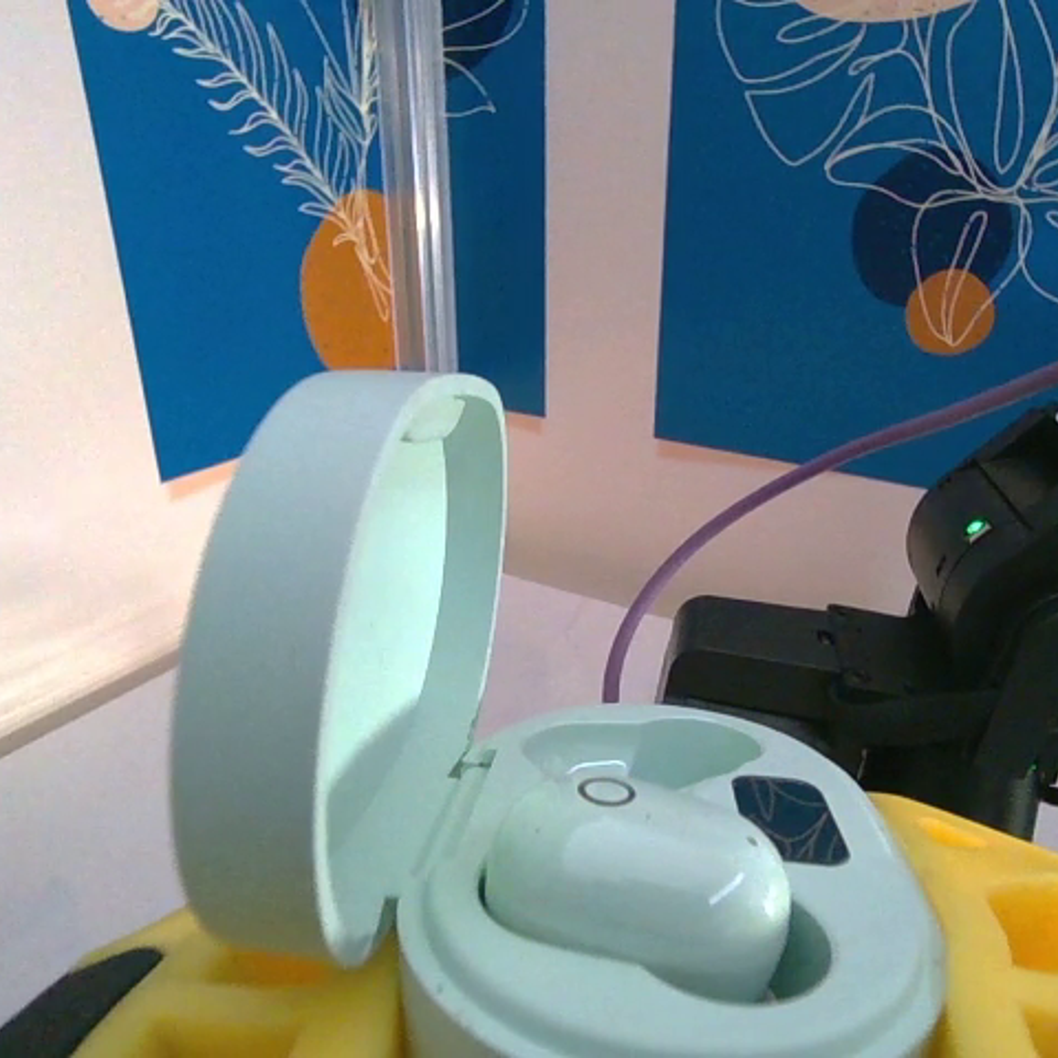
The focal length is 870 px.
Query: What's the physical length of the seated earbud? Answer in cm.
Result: About 2.2 centimetres.
